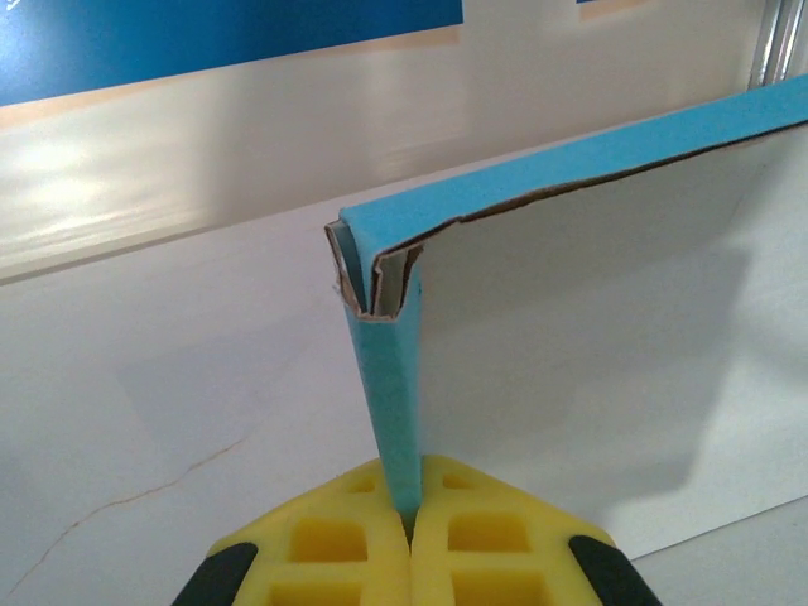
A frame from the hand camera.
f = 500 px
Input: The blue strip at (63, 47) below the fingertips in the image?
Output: no
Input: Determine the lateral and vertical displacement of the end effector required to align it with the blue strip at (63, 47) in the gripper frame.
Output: left by 26.4 cm, then up by 8.5 cm
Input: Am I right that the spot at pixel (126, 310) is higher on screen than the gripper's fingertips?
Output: yes
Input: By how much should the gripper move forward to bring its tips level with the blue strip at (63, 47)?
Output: about 35.0 cm
